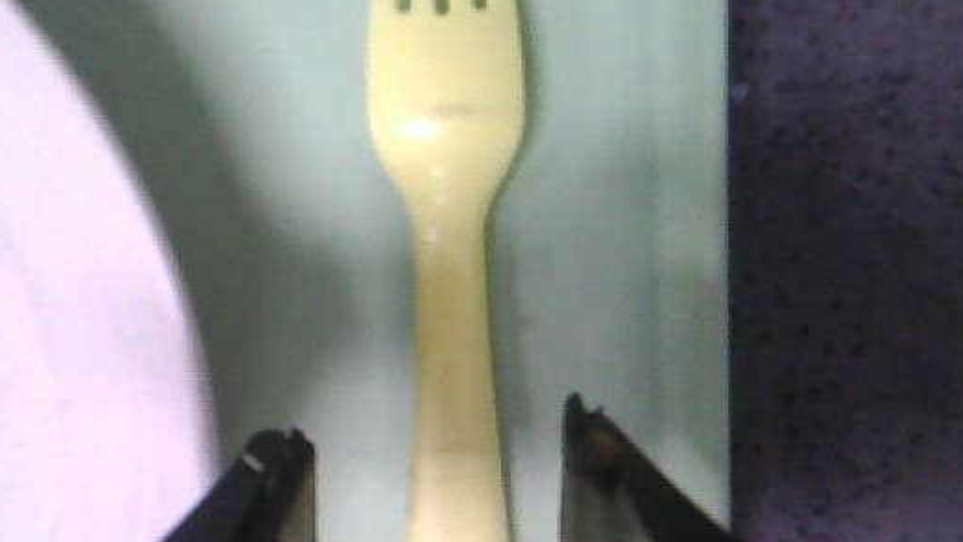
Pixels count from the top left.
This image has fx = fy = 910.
After going 3 in forward, am I still short of the fork at (444,45)? (Y/N) N
